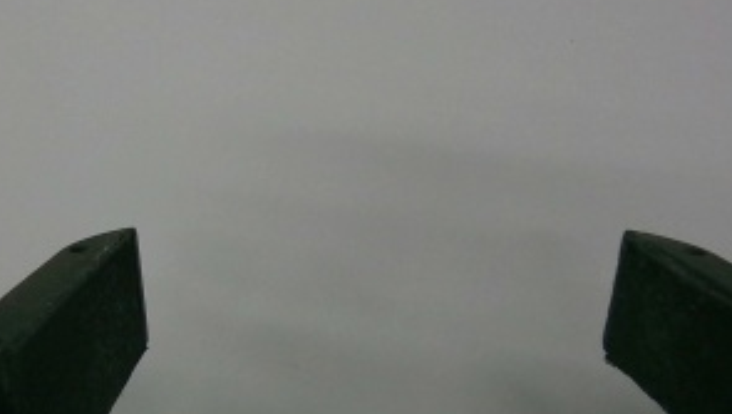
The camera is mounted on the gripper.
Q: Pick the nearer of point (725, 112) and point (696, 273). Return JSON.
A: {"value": "point (696, 273)"}
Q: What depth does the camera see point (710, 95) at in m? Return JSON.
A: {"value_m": 0.172}
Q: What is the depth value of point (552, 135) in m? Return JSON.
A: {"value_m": 0.162}
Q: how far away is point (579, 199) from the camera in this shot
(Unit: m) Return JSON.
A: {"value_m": 0.147}
